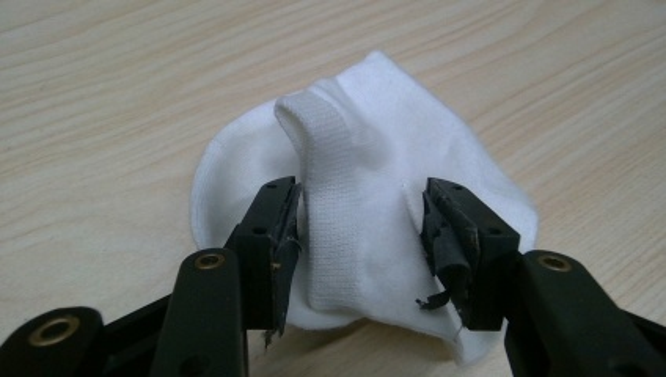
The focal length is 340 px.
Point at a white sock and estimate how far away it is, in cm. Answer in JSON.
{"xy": [380, 113], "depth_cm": 10.8}
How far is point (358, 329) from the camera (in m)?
0.103
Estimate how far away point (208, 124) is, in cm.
12.8
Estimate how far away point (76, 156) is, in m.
0.118
